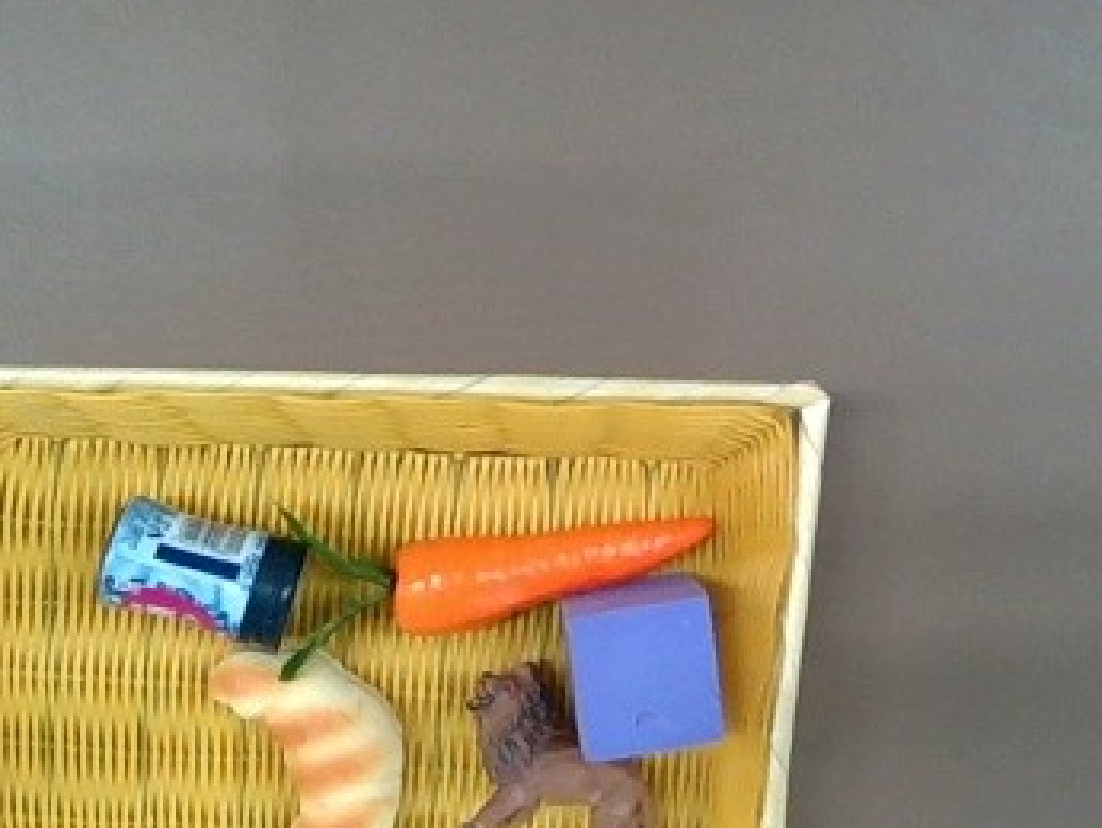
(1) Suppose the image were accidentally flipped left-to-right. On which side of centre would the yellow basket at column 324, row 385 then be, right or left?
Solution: Right
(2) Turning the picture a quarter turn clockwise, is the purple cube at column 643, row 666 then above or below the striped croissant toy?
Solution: Below
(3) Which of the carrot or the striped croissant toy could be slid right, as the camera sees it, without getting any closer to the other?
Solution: The carrot
